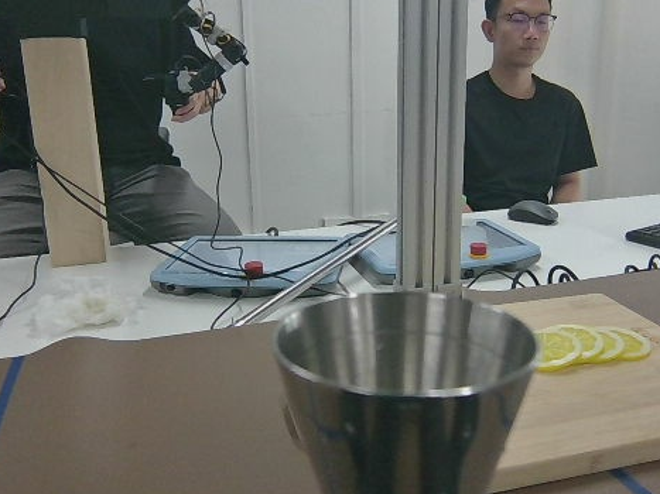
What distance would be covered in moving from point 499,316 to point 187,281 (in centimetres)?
88.6

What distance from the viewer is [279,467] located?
44.2cm

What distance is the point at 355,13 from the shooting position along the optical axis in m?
2.498

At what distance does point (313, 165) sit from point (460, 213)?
1.997m

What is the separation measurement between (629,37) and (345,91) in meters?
1.073

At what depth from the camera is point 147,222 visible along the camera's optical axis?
146.9 centimetres

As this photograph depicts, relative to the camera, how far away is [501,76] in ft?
6.098

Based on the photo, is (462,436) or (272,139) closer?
(462,436)

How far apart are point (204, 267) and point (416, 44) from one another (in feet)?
1.757

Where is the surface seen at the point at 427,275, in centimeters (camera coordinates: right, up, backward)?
(9.9, -2.9, -66.8)

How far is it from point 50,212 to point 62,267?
10.1cm

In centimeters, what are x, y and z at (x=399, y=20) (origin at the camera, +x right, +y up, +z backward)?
(6.6, 21.6, -61.6)

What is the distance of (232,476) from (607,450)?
9.53 inches

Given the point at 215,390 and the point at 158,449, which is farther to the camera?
the point at 215,390

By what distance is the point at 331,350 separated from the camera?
0.594ft

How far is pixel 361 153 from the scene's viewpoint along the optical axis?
2663 mm

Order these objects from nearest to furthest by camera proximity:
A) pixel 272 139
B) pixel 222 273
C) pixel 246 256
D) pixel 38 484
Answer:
1. pixel 38 484
2. pixel 222 273
3. pixel 246 256
4. pixel 272 139

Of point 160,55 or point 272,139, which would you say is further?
point 272,139

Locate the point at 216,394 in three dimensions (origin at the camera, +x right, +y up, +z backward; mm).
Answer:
(-91, -119, -537)

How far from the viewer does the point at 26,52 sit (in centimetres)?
108.0

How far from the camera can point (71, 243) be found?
3.852ft

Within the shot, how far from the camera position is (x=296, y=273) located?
3.365 ft

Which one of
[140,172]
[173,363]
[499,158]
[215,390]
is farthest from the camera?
[499,158]
